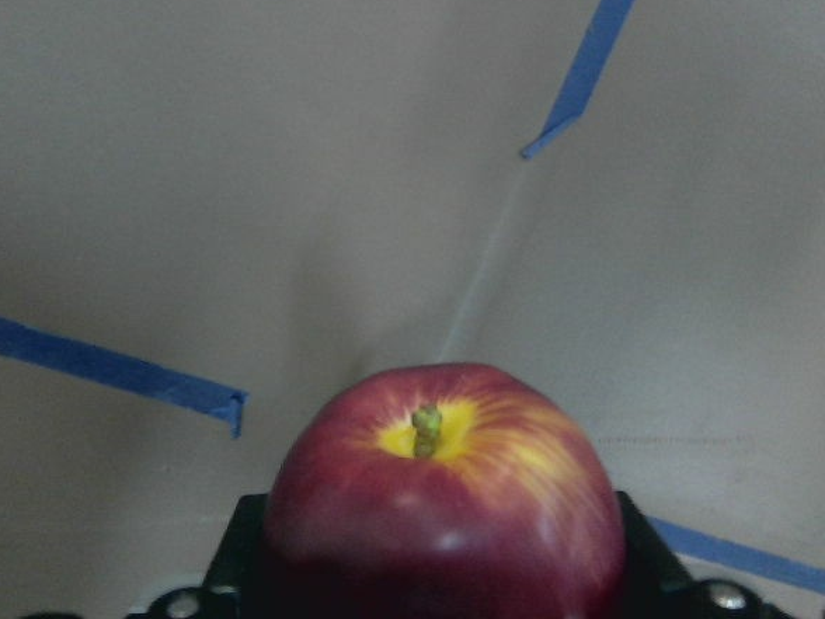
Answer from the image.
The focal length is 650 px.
Straight-line range from the fingertips to the dark red apple seen at [439, 493]: 0.040 meters.
